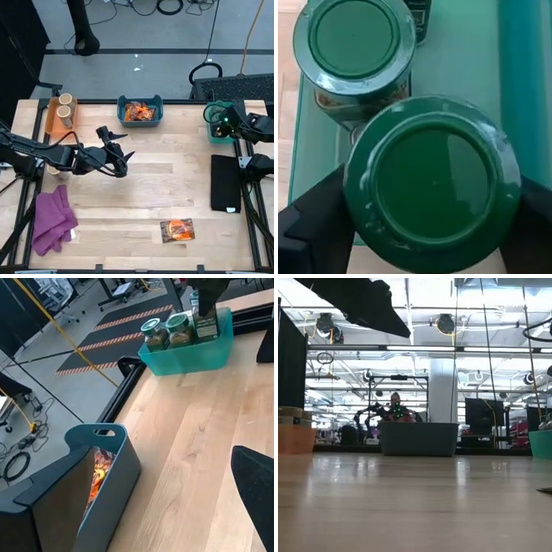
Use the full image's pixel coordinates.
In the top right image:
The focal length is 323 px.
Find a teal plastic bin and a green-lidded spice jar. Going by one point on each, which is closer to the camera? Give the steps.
Teal plastic bin: at (526, 59), depth ≈ 19.3 cm
Green-lidded spice jar: at (433, 182), depth ≈ 7.9 cm
Comparison: 7.9 < 19.3
Answer: green-lidded spice jar
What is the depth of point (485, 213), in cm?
7.7
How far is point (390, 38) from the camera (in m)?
0.12
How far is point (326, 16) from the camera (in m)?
0.12
